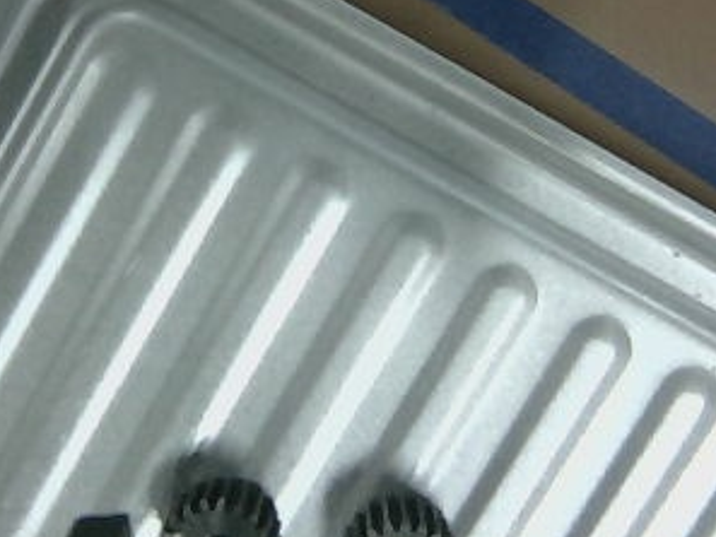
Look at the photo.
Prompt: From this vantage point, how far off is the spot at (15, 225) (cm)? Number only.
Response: 20.0

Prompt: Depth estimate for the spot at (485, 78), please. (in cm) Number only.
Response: 20.1

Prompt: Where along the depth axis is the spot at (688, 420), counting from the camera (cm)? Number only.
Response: 21.5

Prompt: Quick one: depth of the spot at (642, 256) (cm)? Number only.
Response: 20.7

